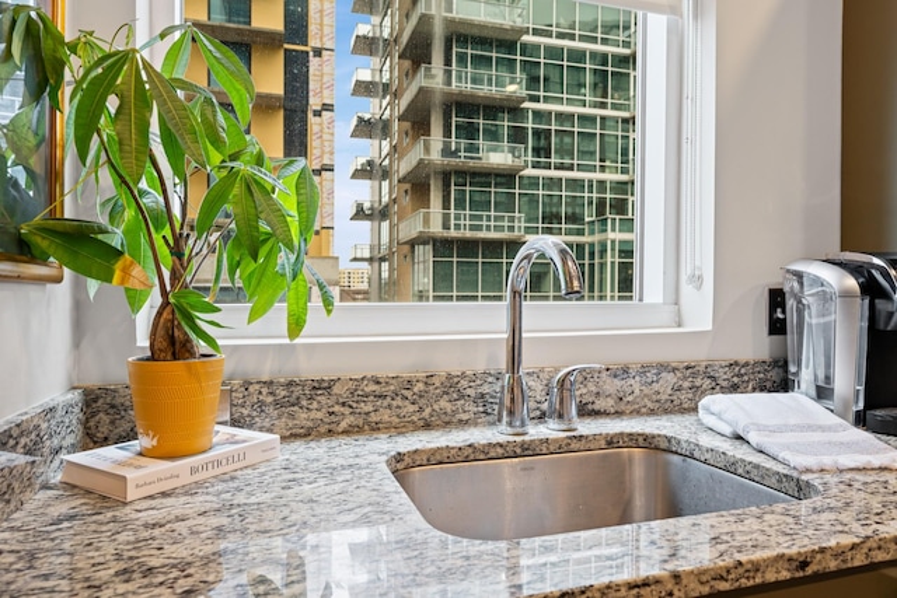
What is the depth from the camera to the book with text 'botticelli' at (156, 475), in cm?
78.7
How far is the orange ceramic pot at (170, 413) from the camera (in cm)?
79.7
